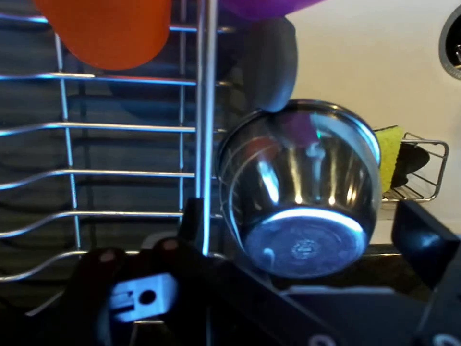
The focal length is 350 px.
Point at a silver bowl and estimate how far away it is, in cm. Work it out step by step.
Position in the image: (297, 161)
Edge pixels: (296, 100), (300, 277)
Size in the image = √((300 − 296)² + (277 − 100)²) = 177 px
Actual size ≈ 8.7 cm
Distance from the camera = focal length × actual size / size in the image = 350 × 8.7 / 177 = 17.2 cm
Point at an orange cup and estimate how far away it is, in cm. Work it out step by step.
Position in the image: (112, 31)
Edge pixels: (58, 35), (168, 35)
Size in the image = 168 − 58 = 110 px
Actual size ≈ 5.3 cm
Distance from the camera = focal length × actual size / size in the image = 350 × 5.3 / 110 = 16.9 cm
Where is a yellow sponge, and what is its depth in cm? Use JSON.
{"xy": [389, 135], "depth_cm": 35.2}
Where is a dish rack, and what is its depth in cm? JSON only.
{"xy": [27, 155], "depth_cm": 24.7}
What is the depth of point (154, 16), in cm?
16.5
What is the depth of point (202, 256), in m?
0.108
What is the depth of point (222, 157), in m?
0.194
